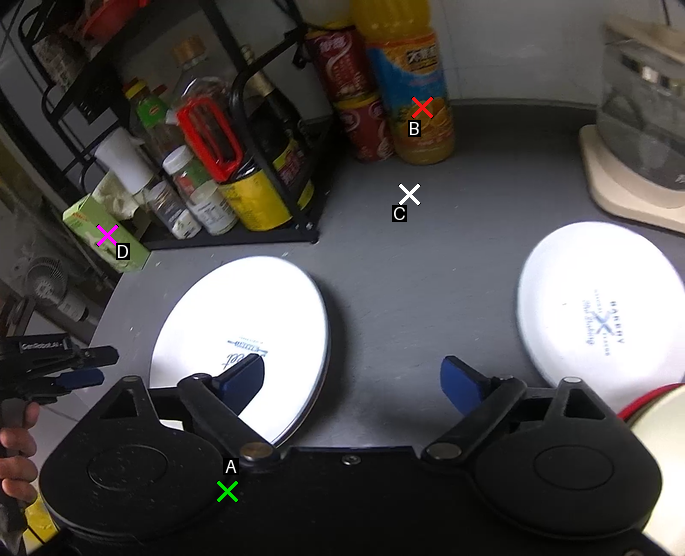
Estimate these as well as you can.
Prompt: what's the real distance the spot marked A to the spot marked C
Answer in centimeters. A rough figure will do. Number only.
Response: 36

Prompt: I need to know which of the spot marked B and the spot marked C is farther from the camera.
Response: spot marked C

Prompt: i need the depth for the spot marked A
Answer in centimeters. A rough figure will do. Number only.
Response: 4

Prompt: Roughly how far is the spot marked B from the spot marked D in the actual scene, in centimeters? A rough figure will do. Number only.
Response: 49

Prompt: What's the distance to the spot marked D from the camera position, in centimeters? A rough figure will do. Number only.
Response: 40

